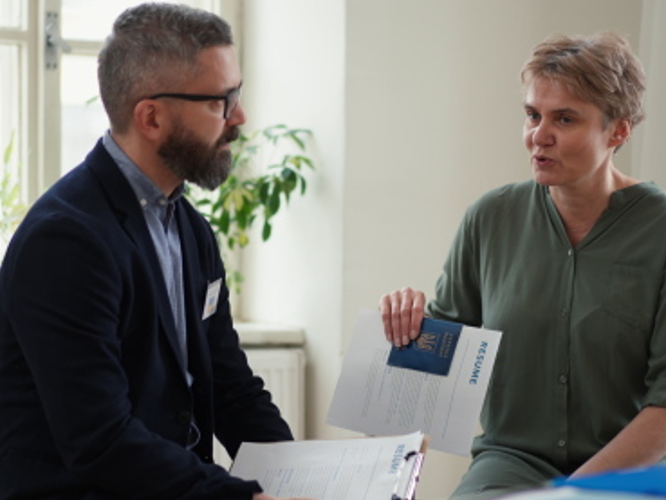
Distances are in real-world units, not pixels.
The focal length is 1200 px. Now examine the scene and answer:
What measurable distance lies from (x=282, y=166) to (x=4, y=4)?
0.96m

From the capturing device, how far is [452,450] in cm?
202

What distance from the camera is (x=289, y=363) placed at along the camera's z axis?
340cm

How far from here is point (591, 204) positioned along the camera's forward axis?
7.34 feet

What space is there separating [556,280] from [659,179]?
0.95m

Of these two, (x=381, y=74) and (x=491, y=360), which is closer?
(x=491, y=360)

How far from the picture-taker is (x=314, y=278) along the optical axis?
338 centimetres

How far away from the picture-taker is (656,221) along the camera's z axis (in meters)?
2.17

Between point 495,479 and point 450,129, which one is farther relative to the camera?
point 450,129

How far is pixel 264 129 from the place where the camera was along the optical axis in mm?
3616

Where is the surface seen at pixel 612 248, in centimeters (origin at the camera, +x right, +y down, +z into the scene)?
(51, 0, 218)

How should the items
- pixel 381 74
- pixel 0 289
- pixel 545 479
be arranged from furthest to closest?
pixel 381 74 > pixel 545 479 > pixel 0 289

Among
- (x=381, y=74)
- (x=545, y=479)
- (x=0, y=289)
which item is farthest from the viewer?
(x=381, y=74)

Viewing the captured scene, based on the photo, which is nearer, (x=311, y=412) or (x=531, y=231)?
(x=531, y=231)

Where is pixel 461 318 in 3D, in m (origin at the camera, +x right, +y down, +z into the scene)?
(0.25, 0.13, 2.35)

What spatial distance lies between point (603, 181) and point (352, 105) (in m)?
1.11

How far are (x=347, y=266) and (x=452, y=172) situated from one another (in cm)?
41

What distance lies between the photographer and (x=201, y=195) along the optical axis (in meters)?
3.55

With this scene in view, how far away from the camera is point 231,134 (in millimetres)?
2041

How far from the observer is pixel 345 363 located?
7.14ft

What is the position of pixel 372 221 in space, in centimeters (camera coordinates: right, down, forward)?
(11, -8, 326)

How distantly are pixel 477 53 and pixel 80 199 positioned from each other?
1.81m

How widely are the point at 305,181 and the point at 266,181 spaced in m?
0.13
